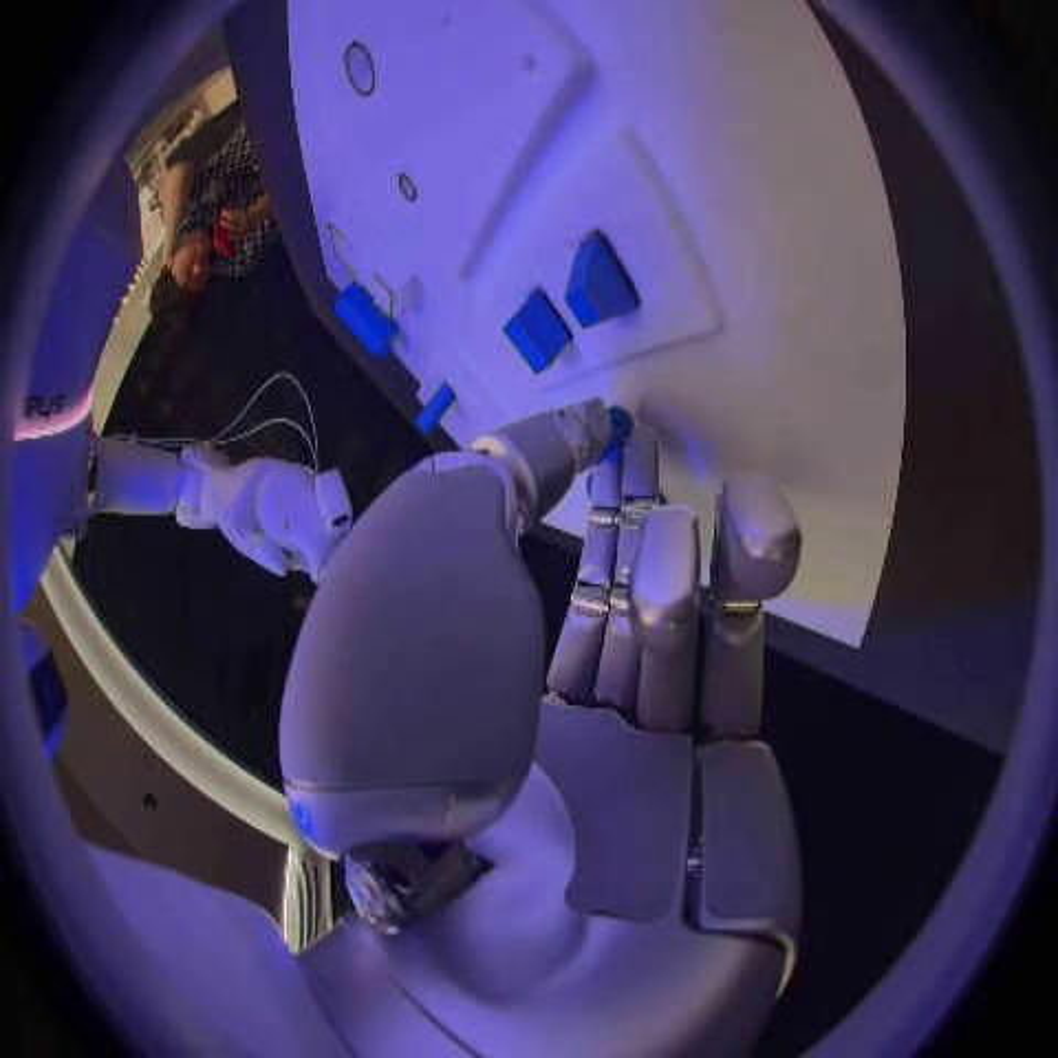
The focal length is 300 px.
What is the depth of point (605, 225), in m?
0.07
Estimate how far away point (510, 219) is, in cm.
8.6
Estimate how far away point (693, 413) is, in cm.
10.2
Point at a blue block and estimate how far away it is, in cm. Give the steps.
Location: (600, 287)
Opposite edges: (578, 253), (612, 315)
Apparent size = √((612 − 578)² + (315 − 253)²) = 71 px
Real size ≈ 1.8 cm
Distance = focal length × real size ÷ apparent size = 300 × 1.8 ÷ 71 = 7.6 cm
